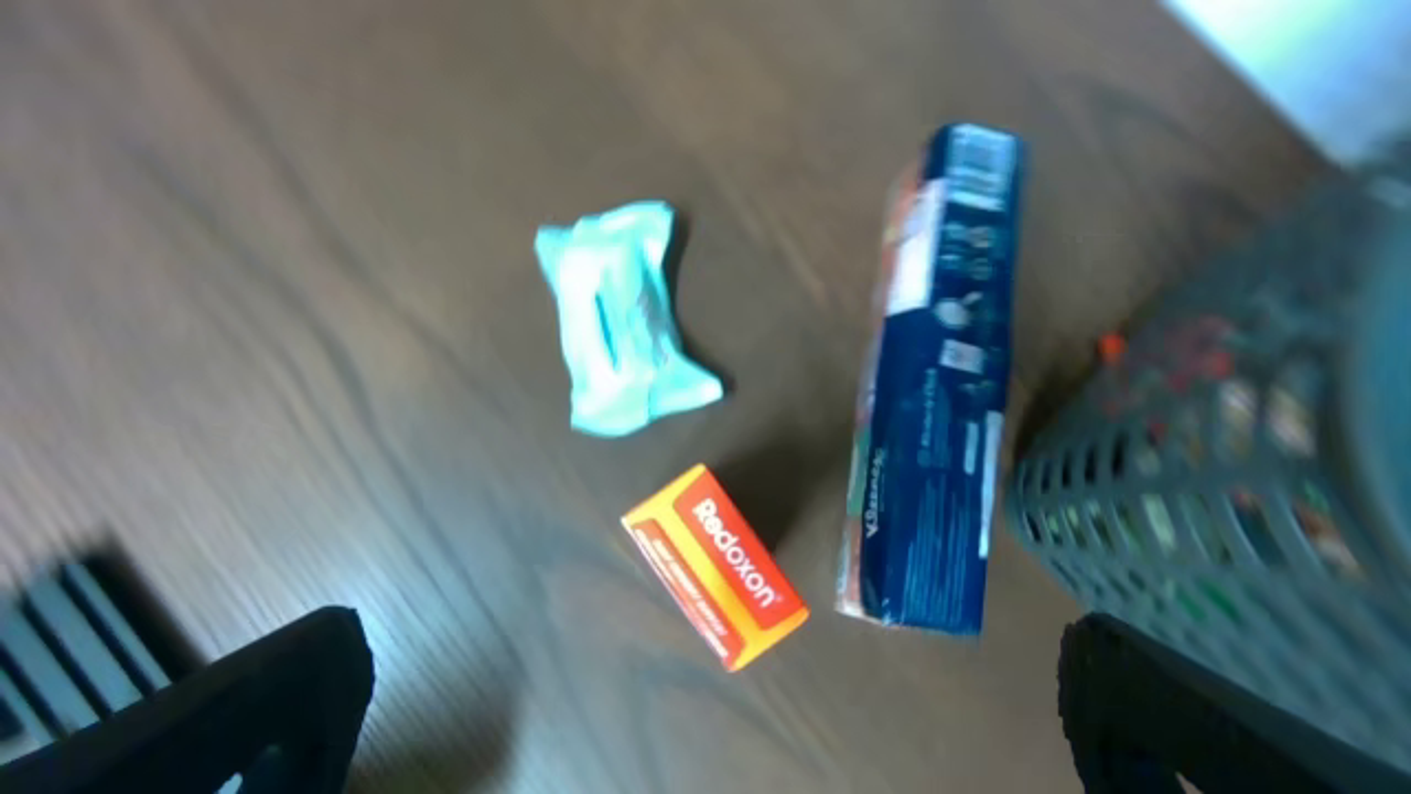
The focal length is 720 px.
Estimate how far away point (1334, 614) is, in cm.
20.6
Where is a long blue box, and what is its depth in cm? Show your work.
Position in the image: (938, 387)
Opposite edges: (906, 627), (963, 123)
Size in pixels = √((963 − 906)² + (627 − 123)²) = 507 px
Real size ≈ 26.2 cm
Distance = focal length × real size ÷ size in pixels = 720 × 26.2 ÷ 507 = 37.2 cm
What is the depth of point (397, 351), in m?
0.407
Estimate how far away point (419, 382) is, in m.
0.405
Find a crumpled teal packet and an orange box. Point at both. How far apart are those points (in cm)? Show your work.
Crumpled teal packet: at (625, 320), depth ≈ 38.1 cm
Orange box: at (717, 567), depth ≈ 25.9 cm
Gap in the image plane ≈ 11.3 cm
Depth gap = 38.1 − 25.9 = 12.2 cm
Straight-line distance = √(gap in the image plane² + depth gap²) = √(11.3² + 12.2²) = 16.6 cm
